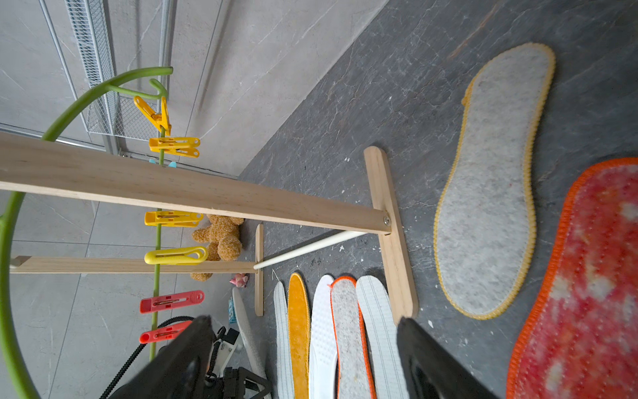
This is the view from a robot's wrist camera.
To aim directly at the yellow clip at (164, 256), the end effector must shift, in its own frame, down.
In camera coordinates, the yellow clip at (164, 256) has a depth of 21.3 cm.
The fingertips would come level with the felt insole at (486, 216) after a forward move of 11.7 cm.
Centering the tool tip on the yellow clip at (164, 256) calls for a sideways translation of 13.7 cm left.
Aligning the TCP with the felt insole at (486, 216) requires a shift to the right.
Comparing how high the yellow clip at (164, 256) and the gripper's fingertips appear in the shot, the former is higher.
